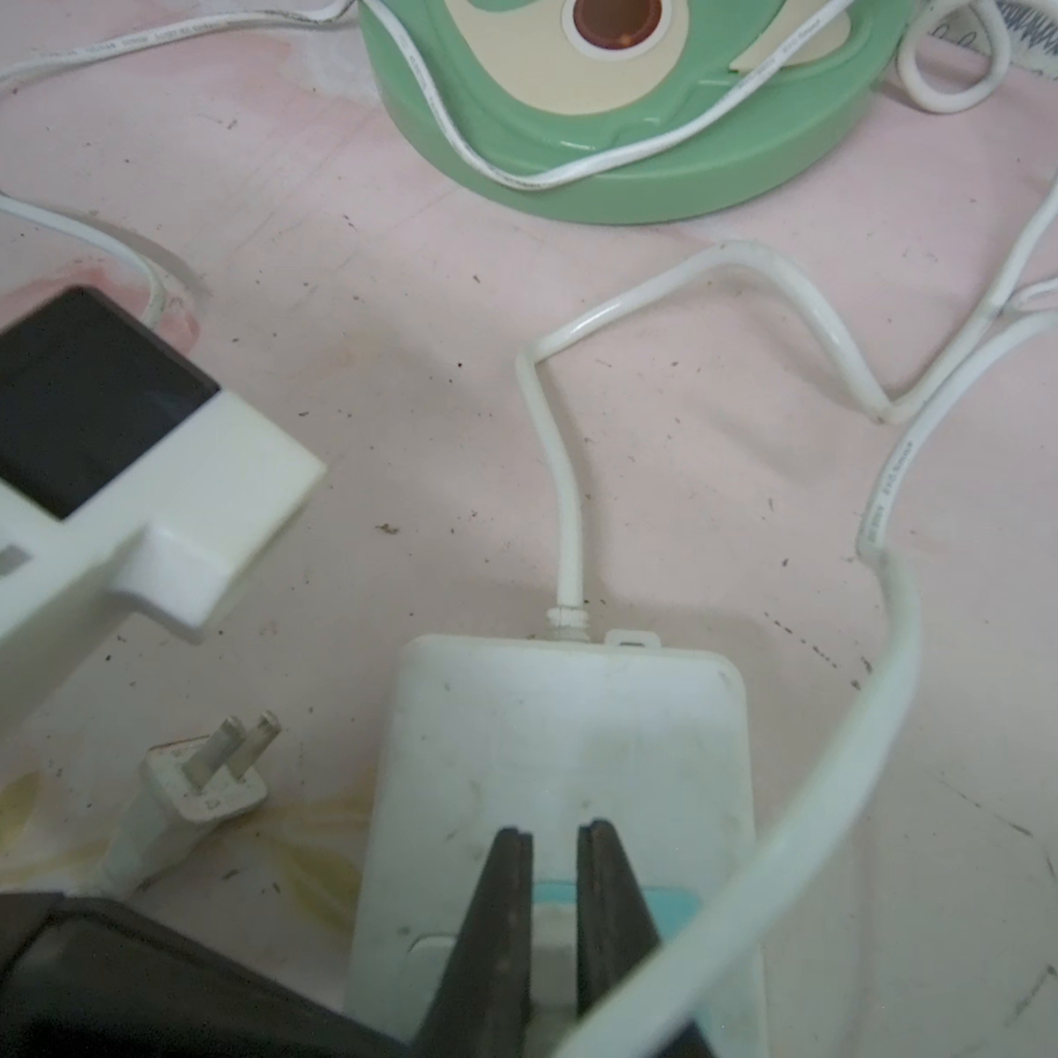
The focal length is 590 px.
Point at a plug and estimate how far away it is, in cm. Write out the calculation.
Location: (200, 784)
Edges: (144, 759), (201, 838)
Size in pixels = sqrt((201 - 144)^2 + (838 - 759)^2) = 97 px
Actual size ≈ 2.4 cm
Distance from the camera = focal length * actual size / size in pixels = 590 * 2.4 / 97 = 14.6 cm
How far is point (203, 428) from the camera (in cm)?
10.2
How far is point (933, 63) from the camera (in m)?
0.262
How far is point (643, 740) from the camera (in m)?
0.129
